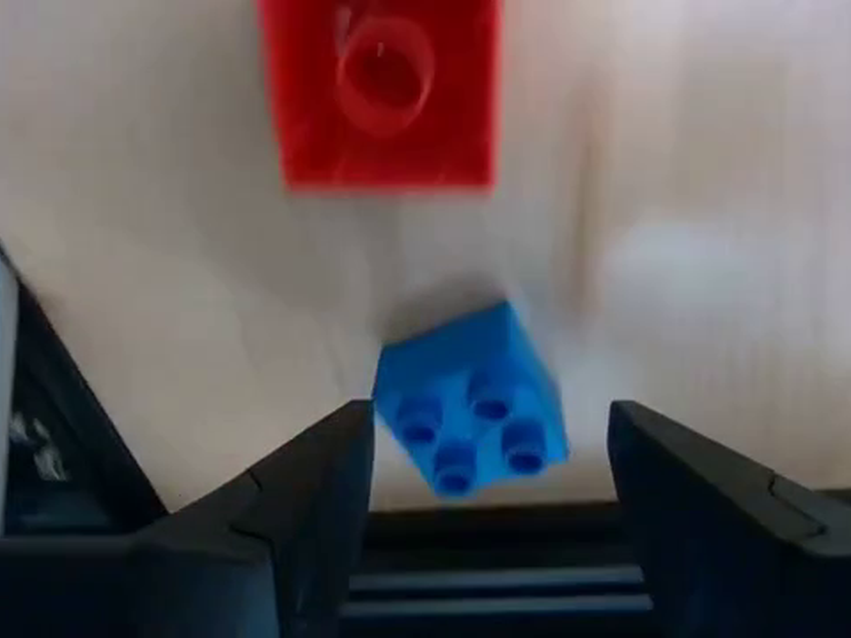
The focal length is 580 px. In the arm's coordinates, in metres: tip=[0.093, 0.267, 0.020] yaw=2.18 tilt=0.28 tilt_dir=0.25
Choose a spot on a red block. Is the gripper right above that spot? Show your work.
Red block: at (382, 62)
Spot straight below the gripper: (493, 415)
Offset right in the picture ≈ -0.018 m
Offset up in the picture ≈ 0.063 m
Picture right, in the arm's axes = (cos(yaw), sin(yaw)) = (cos(2.18), sin(2.18)) = (-0.572, 0.820)
Picture up, in the arm's axes = (-sin(yaw), cos(yaw)) = (-0.820, -0.572)
Move = offset right × picture right + offset up × picture up = -0.018 × (-0.572, 0.820) + 0.063 × (-0.820, -0.572) = (-0.041, -0.051) m
New position = tip + move = (0.093, 0.267) + (-0.041, -0.051) = (0.052, 0.216) m
Length of the move = √((-0.041)² + (-0.051)²) = 0.065 m
Lined up (within 0.02 m)? 0.065 ≥ 0.02, so no
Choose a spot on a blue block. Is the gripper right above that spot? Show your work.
Blue block: at (463, 396)
Spot straight below the gripper: (493, 415)
Offset right in the picture ≈ -0.006 m
Offset up in the picture ≈ 0.003 m
Picture right, in the arm's axes = (cos(yaw), sin(yaw)) = (cos(2.18), sin(2.18)) = (-0.572, 0.820)
Picture up, in the arm's axes = (-sin(yaw), cos(yaw)) = (-0.820, -0.572)
Move = offset right × picture right + offset up × picture up = -0.006 × (-0.572, 0.820) + 0.003 × (-0.820, -0.572) = (0.001, -0.007) m
New position = tip + move = (0.093, 0.267) + (0.001, -0.007) = (0.094, 0.260) m
Length of the move = √(0.001² + (-0.007)²) = 0.007 m
Lined up (within 0.02 m)? 0.007 < 0.02, so yes
